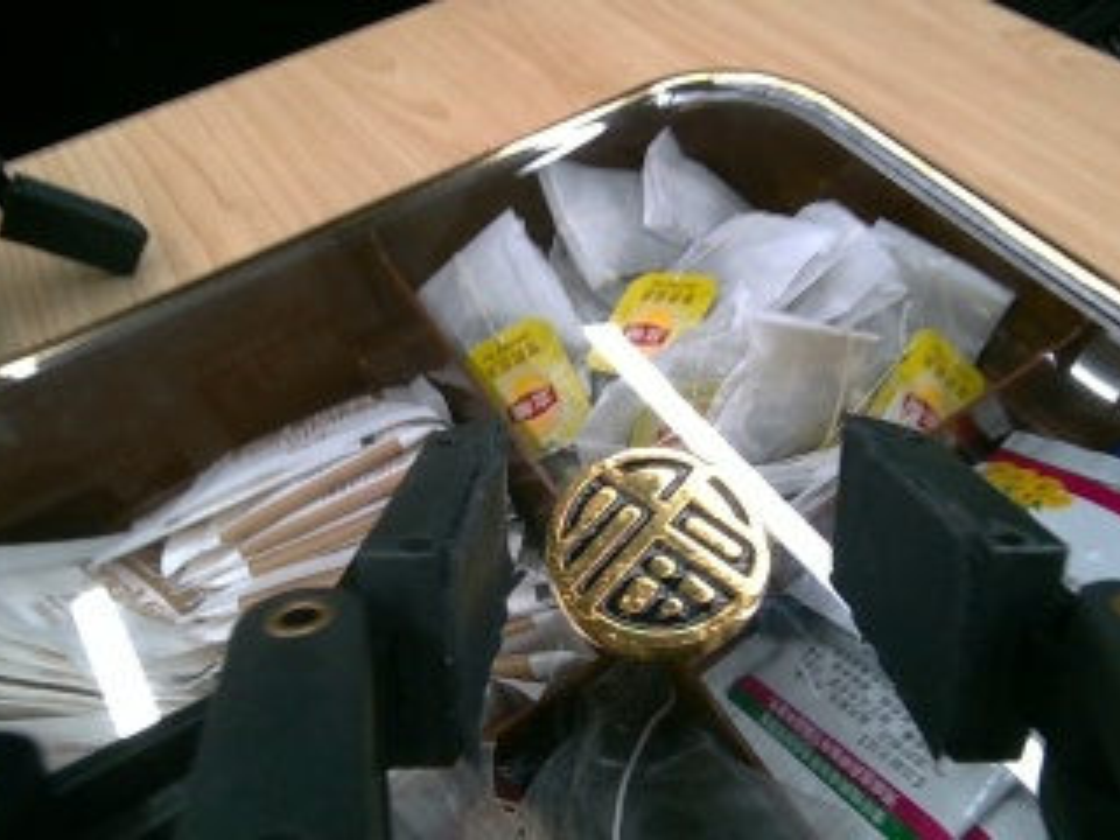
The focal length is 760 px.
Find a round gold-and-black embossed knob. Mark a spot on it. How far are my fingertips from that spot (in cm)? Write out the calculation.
Where the fingertips would meet: pixel (667, 464), depth ≈ 11.2 cm
Round gold-and-black embossed knob: pixel (656, 540), depth ≈ 11.7 cm
Forward = object depth - fingertip depth = 11.7 - 11.2 = 0.5 cm
Right of the fingertips ≈ -0.1 cm
Down from the fingertips ≈ 1.2 cm
Distance = √(forward² + right² + down²) = √(0.5² + (-0.1)² + 1.2²) = 1.3 cm
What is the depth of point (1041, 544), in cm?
6.9
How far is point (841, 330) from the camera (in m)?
0.173
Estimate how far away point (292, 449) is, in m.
0.180
